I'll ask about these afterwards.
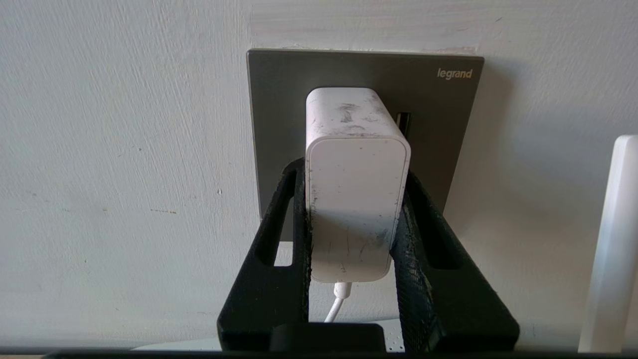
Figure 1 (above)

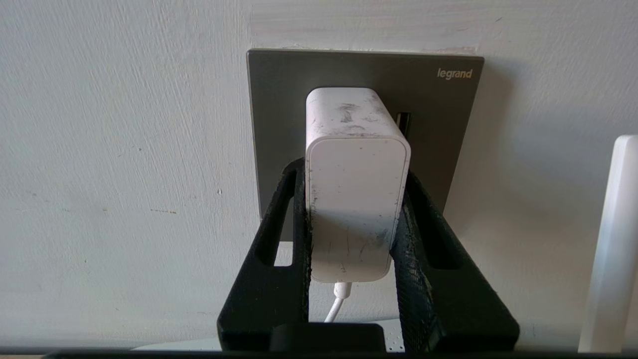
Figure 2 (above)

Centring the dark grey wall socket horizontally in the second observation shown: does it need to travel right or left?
Left
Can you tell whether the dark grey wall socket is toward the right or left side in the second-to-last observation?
Right
